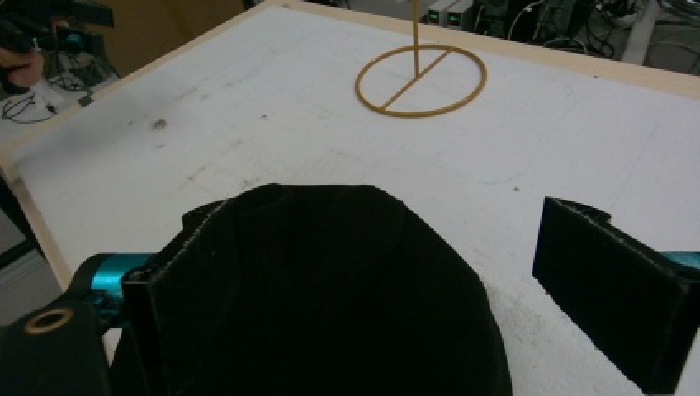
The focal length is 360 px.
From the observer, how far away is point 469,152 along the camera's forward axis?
344 millimetres

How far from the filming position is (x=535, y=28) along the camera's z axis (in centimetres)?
152.3

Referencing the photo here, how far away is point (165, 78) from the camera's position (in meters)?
0.58

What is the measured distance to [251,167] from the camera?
389mm

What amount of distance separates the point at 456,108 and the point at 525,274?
0.670 ft

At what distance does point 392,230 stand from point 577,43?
1.75 meters

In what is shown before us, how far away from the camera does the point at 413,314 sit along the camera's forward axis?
20.7 cm

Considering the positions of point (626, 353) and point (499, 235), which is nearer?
point (626, 353)

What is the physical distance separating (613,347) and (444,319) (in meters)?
0.13

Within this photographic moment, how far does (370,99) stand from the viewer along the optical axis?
432 millimetres

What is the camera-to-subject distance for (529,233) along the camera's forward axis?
27.6 centimetres

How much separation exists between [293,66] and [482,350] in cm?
45.9

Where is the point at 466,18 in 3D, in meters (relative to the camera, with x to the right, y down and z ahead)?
(0.534, -0.817, 1.634)

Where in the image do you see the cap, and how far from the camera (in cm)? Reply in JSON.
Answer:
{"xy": [331, 289], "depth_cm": 21.7}

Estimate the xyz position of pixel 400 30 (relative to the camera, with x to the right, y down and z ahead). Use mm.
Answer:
(76, -252, 539)

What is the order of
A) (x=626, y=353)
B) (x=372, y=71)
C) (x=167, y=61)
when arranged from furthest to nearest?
(x=167, y=61) > (x=372, y=71) > (x=626, y=353)

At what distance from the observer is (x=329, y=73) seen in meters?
0.49

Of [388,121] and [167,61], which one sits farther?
[167,61]
